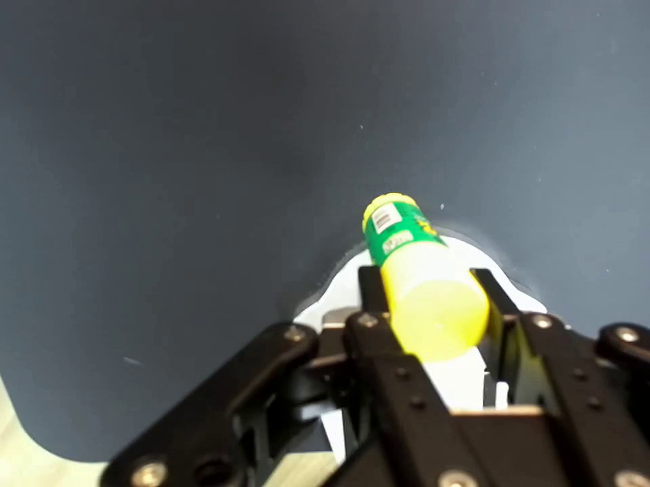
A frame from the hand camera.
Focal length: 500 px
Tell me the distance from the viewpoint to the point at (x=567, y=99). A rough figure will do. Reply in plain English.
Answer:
The depth of the point at (x=567, y=99) is 32 cm.
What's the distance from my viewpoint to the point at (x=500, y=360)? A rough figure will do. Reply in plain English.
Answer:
The z-distance from the camera to the point at (x=500, y=360) is 14 cm.
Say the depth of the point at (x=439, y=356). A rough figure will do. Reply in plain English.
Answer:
The camera is separated from the point at (x=439, y=356) by 15 cm.
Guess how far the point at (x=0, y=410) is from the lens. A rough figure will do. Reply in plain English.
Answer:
From the viewpoint of this photo, the point at (x=0, y=410) is 148 cm away.
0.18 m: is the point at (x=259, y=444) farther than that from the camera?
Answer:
no
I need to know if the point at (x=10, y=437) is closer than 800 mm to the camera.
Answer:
no
